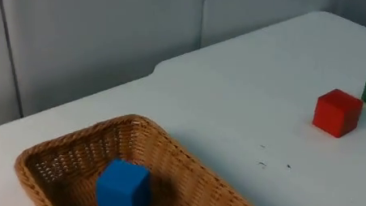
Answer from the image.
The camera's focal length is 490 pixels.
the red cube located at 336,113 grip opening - 6.5 cm
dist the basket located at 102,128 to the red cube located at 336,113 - 35.6 cm
